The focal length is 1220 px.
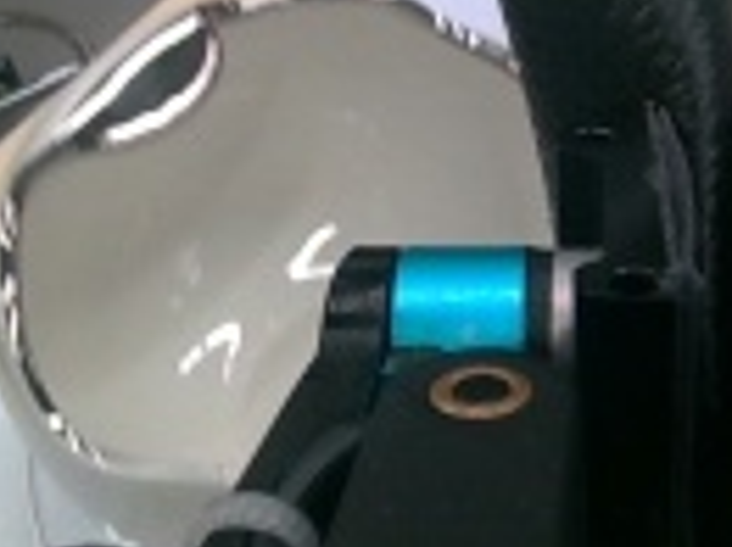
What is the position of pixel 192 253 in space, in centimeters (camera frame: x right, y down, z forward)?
(-3.8, -0.5, 29.2)

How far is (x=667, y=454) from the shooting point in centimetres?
8.4

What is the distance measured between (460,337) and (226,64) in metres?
0.204

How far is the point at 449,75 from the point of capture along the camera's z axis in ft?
0.931

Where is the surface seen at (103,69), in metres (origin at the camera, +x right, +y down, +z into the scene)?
(-0.055, -0.045, 0.275)

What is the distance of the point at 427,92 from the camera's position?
0.939 feet

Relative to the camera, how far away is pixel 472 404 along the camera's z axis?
0.244ft

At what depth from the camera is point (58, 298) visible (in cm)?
26.9

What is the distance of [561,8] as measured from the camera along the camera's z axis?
0.117m

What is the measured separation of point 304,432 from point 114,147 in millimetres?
201

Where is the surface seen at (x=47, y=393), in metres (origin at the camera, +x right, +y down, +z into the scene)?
(-0.062, 0.024, 0.263)

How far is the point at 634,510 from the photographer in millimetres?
86

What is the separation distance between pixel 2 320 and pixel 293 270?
0.229ft

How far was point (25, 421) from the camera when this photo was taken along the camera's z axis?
0.846 ft

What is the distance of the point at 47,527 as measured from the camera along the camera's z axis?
1.104ft

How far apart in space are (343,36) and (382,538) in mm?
233
